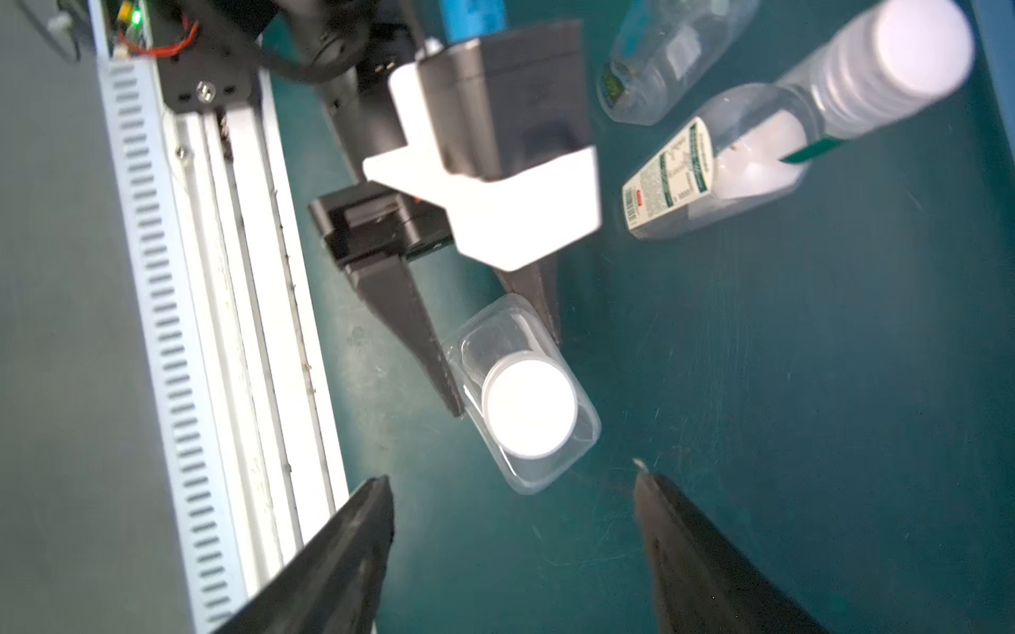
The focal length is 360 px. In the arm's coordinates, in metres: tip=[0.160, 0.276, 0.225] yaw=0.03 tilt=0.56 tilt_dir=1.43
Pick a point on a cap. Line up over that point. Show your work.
Cap: pixel (529, 409)
Spot straight below the gripper: (498, 445)
Gap right in the image ≈ 0.012 m
Gap up in the image ≈ 0.013 m
Image right, in the arm's axes = (cos(yaw), sin(yaw)) = (cos(0.03), sin(0.03)) = (1.000, 0.030)
Image up, in the arm's axes = (-sin(yaw), cos(yaw)) = (-0.030, 1.000)
Move = gap right × image right + gap up × image up = 0.012 × (1.000, 0.030) + 0.013 × (-0.030, 1.000) = (0.012, 0.013) m
Target = tip + move = (0.160, 0.276) + (0.012, 0.013) = (0.172, 0.289) m
Length of the move = √(0.012² + 0.013²) = 0.018 m
Already lined up (within 0.02 m)? 0.018 < 0.02, so yes
